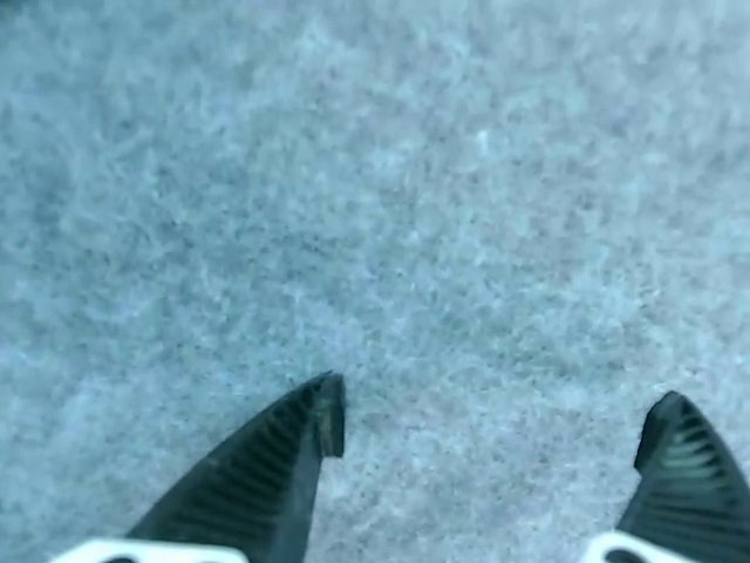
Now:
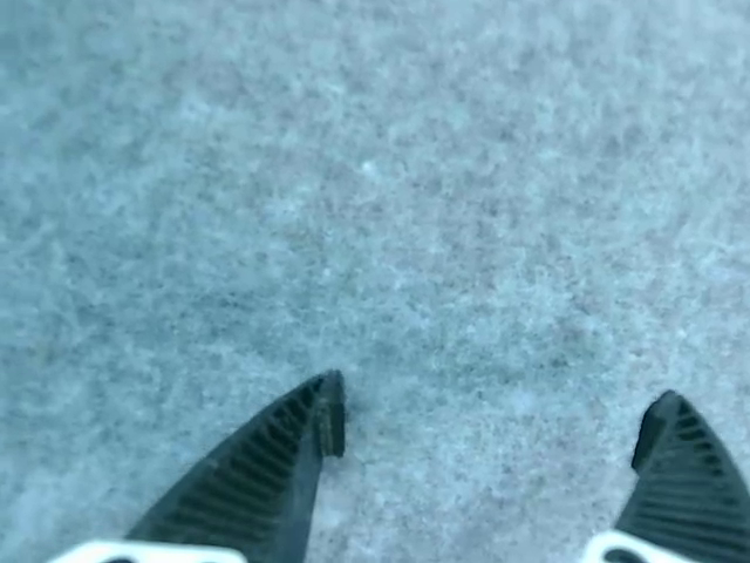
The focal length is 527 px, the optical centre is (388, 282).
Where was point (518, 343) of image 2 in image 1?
[581, 340]
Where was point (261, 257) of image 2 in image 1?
[352, 206]
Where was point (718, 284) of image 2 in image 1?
out of view
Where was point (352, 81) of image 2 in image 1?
[477, 42]
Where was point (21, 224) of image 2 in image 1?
[119, 125]
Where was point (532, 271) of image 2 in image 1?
[610, 272]
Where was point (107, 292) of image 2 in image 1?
[192, 213]
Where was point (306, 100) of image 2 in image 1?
[428, 53]
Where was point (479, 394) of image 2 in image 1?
[535, 384]
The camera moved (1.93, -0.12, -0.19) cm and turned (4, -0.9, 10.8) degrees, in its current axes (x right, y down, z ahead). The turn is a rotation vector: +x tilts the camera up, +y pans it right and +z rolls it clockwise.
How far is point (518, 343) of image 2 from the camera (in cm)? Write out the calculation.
Same point in image 1: (581, 340)
Lens distortion: small
Corrected for the turn = (581, 340) rotated by (-4, 0.9, -10.8) degrees = (603, 339)
Shift in x = 603 - 518 = 85 px
Pixels from centre = 603 - 388 = 215 px
Depth = (focal length * move right - pixels from centre * move ahead) / shift = (527 * 1.93 - 215 * (-0.19)) / 85 = (1017.11 - (-40.85)) / 85 = 1057.96 / 85 = 12.4 cm
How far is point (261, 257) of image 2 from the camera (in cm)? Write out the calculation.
Same point in image 1: (352, 206)
Lens distortion: small
Corrected for the turn = (352, 206) rotated by (-4, 0.9, -10.8) degrees = (350, 250)
Shift in x = 350 - 261 = 89 px
Pixels from centre = 350 - 388 = -38 px
Depth = (focal length * move right - pixels from centre * move ahead) / shift = (527 * 1.93 - (-38) * (-0.19)) / 89 = (1017.11 - 7.22) / 89 = 1009.89 / 89 = 11.3 cm
